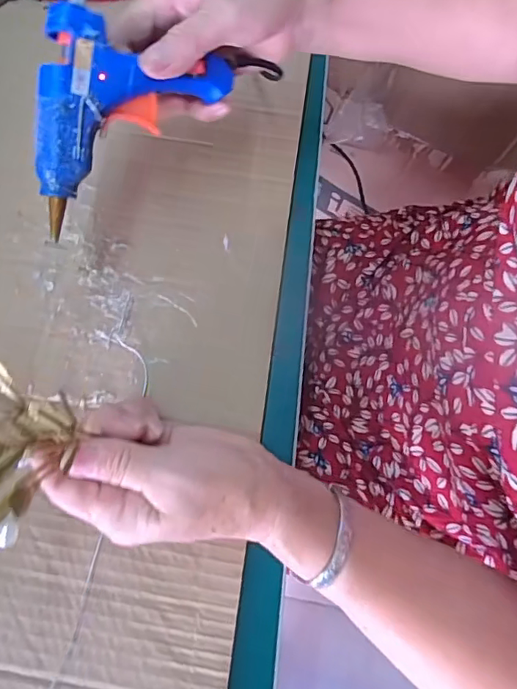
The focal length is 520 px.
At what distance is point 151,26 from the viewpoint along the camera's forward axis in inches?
10.72

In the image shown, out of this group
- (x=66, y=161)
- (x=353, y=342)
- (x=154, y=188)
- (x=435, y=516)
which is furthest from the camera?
(x=353, y=342)

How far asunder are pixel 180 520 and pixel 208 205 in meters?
0.209

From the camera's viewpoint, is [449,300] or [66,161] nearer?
[66,161]

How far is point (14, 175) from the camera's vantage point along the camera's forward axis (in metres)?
0.365

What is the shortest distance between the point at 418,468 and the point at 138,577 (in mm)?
224

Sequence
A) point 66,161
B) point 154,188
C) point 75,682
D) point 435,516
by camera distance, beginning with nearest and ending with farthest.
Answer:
point 66,161, point 75,682, point 154,188, point 435,516

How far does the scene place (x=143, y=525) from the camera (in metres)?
0.268

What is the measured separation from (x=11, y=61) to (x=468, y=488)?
0.472m

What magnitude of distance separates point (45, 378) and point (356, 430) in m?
0.259

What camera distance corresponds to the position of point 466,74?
35.7 cm

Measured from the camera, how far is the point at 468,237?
407mm

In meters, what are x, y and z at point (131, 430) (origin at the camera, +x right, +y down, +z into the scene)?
(-0.068, 0.042, 0.283)

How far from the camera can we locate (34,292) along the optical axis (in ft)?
1.130

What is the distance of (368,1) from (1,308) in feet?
1.020

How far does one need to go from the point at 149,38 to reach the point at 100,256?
5.79 inches

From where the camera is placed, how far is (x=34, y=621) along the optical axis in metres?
0.314

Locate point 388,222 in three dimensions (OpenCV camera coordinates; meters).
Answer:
(0.125, -0.124, 0.502)

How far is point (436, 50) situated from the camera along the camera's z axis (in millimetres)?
334

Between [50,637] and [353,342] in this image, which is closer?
[50,637]

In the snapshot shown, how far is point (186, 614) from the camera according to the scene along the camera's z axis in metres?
0.324

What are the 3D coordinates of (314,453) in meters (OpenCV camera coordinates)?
(0.045, 0.083, 0.461)

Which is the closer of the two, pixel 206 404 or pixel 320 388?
pixel 206 404
